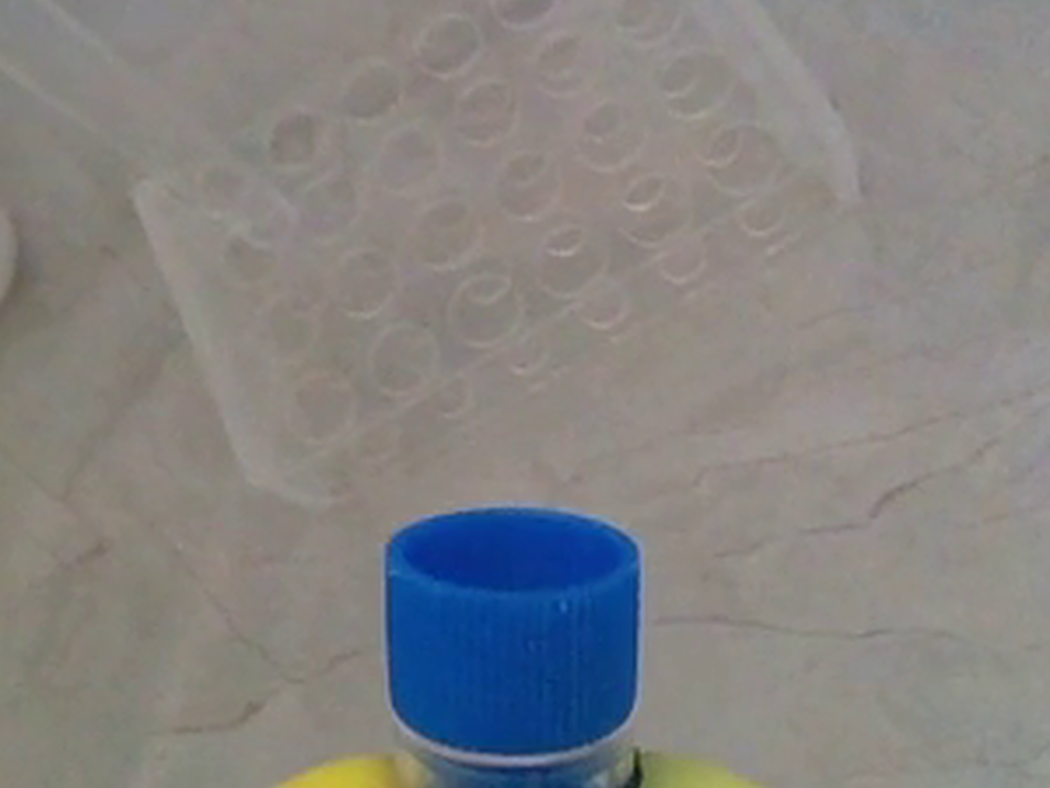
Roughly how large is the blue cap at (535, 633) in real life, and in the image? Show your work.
Real size ≈ 1.5 cm
Opposite edges: (386, 633), (638, 633)
Size in pixels = 638 - 386 = 252 px
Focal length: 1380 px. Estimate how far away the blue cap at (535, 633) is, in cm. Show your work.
Distance from the camera = focal length * real size / size in pixels = 1380 * 1.5 / 252 = 8.2 cm
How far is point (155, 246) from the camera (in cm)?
30.5
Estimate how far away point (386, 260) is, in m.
0.31
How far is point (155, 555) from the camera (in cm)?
31.0
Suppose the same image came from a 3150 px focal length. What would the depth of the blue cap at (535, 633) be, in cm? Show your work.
Distance from the camera = focal length * real size / size in pixels = 3150 * 1.5 / 252 = 18.8 cm
